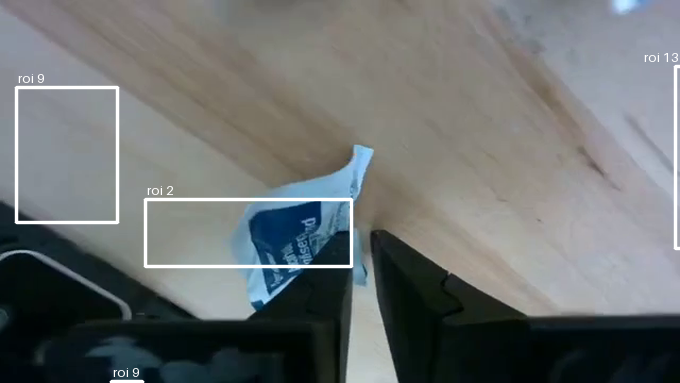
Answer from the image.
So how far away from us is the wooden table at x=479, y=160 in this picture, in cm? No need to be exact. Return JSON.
{"answer_cm": 9}
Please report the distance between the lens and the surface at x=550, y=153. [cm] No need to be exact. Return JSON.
{"answer_cm": 8}
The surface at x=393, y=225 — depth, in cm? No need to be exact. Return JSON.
{"answer_cm": 10}
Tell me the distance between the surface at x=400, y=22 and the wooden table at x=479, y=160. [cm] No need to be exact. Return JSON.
{"answer_cm": 4}
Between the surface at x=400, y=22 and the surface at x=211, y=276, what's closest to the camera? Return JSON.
{"answer": "surface at x=400, y=22"}
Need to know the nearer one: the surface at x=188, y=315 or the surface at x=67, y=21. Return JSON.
{"answer": "surface at x=67, y=21"}
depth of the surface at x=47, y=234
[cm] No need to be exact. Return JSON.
{"answer_cm": 11}
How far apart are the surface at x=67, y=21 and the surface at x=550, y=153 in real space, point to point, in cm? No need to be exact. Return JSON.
{"answer_cm": 12}
